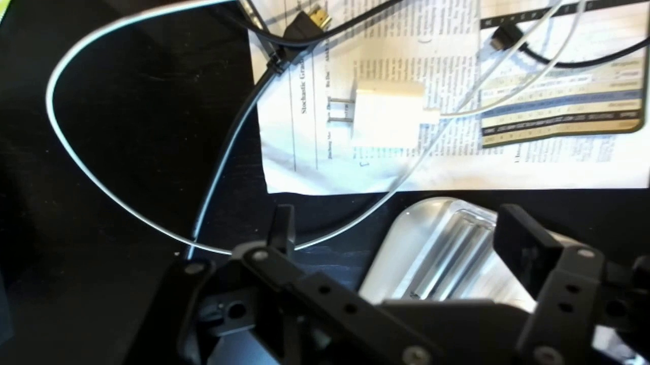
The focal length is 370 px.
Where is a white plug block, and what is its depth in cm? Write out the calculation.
Location: (391, 113)
Endpoints: (354, 112), (439, 115)
Size in the image = √((439 − 354)² + (115 − 112)²) = 85 px
True size ≈ 6.1 cm
Distance = focal length × true size ÷ size in the image = 370 × 6.1 ÷ 85 = 26.6 cm
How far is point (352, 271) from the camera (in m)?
0.321
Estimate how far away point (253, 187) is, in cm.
29.0
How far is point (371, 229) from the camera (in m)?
0.305
